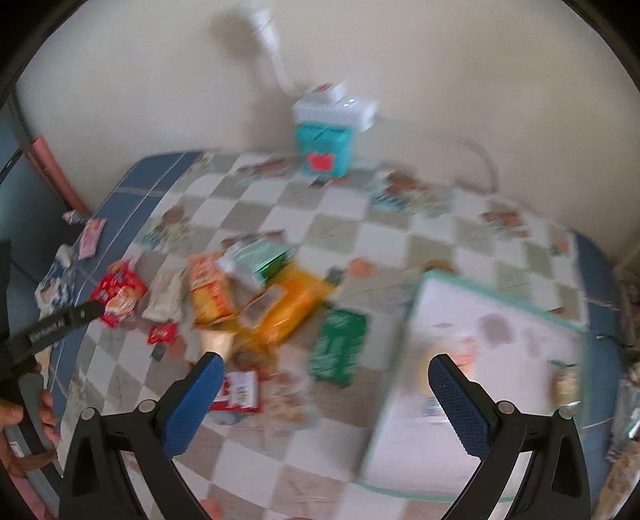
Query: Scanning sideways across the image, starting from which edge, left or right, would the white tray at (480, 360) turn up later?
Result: left
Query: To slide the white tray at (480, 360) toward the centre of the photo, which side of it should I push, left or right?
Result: right
